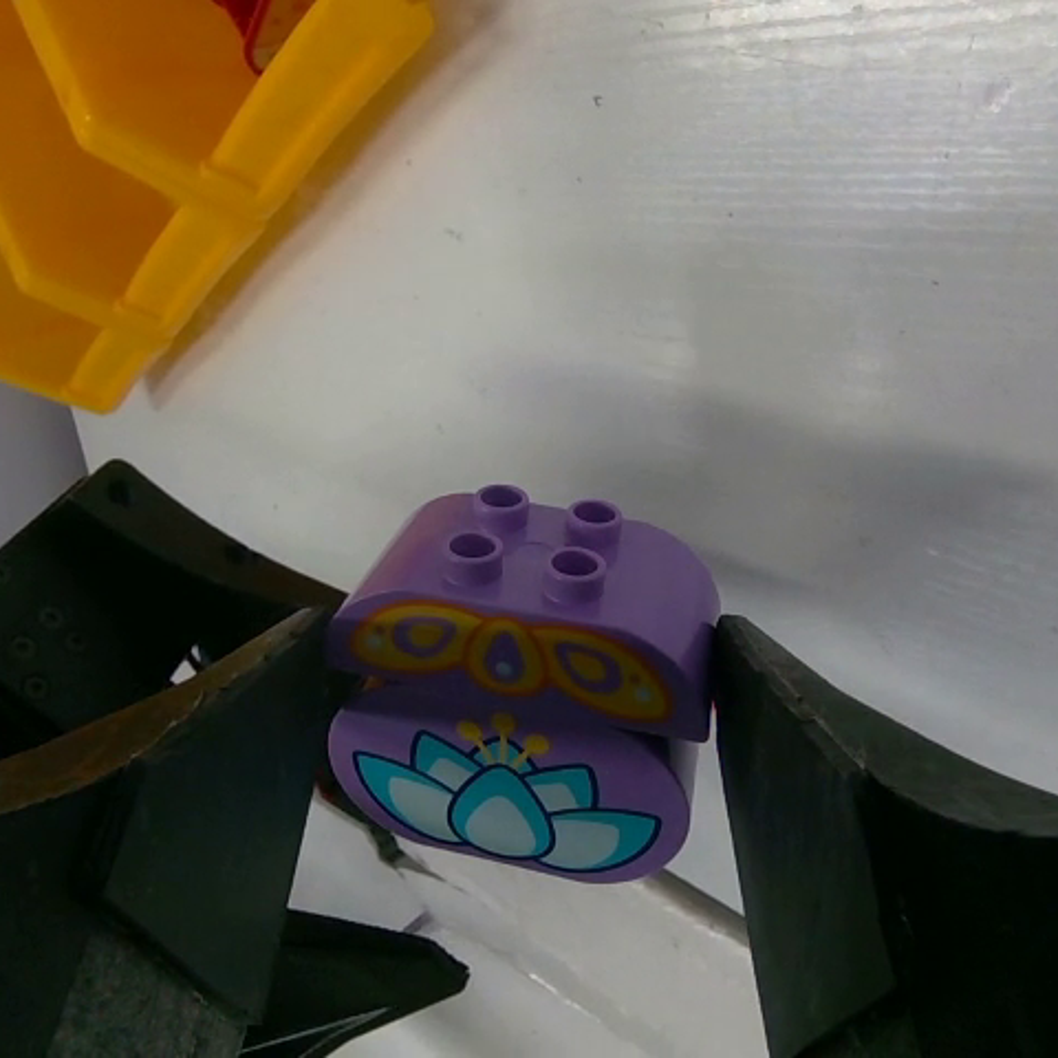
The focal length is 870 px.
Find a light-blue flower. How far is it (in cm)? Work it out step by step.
Pixel: (523, 810)
Opposite edges: (356, 763), (656, 835)
Apparent span = √((656 - 356)² + (835 - 763)²) = 309 px
Physical span ≈ 5.3 cm
Distance from the camera = focal length · physical span / apparent span = 870 · 5.3 / 309 = 14.9 cm
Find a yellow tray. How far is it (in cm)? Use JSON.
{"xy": [14, 115], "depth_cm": 36.9}
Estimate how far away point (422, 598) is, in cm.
13.5
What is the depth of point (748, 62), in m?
0.213
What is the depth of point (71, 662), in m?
0.201
